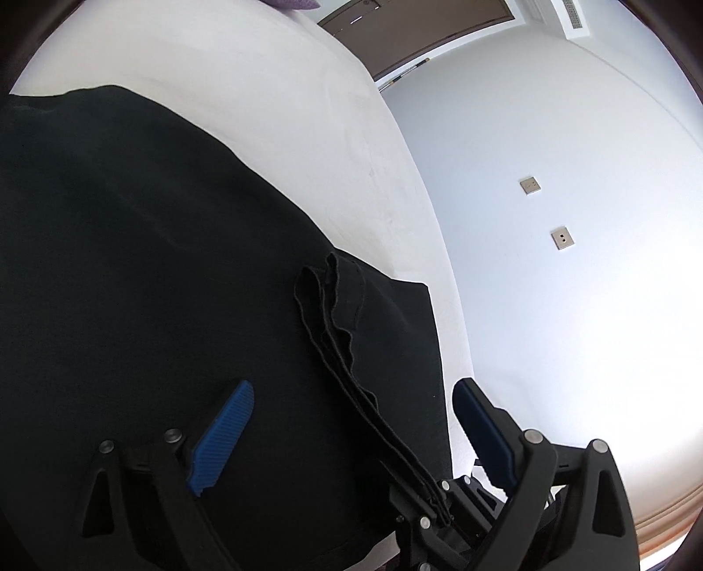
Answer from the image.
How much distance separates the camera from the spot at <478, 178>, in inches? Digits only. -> 52.5
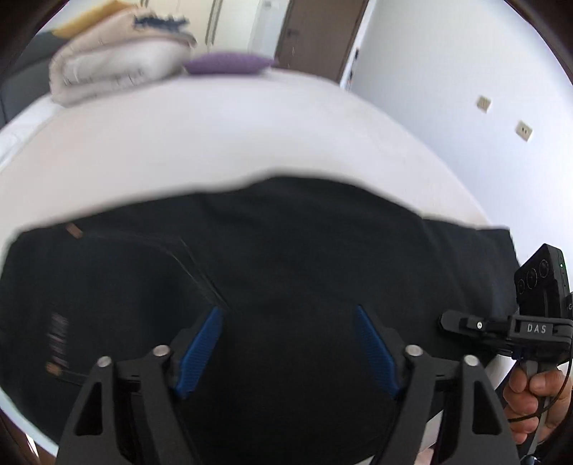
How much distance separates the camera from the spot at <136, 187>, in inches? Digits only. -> 8.3
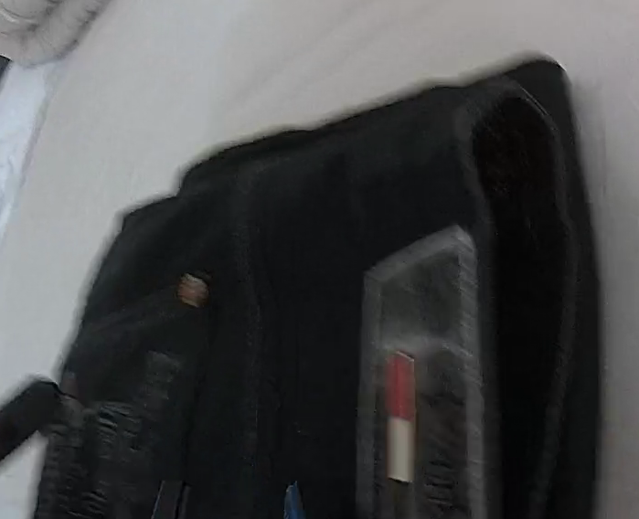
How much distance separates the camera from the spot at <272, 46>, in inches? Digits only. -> 13.0
